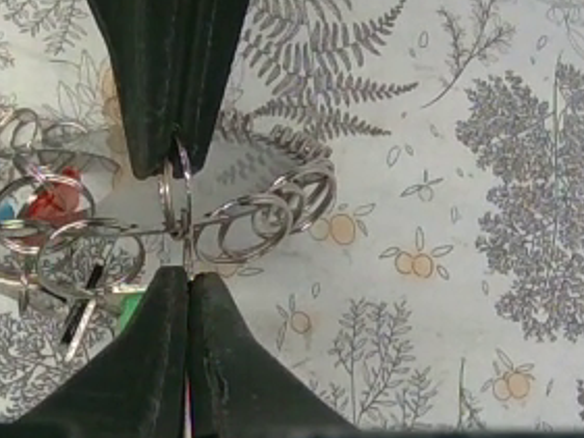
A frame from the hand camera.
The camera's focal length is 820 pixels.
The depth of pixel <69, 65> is 13 inches.
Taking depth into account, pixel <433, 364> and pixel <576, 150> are 5 inches apart.
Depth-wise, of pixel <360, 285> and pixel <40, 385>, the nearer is pixel <40, 385>.
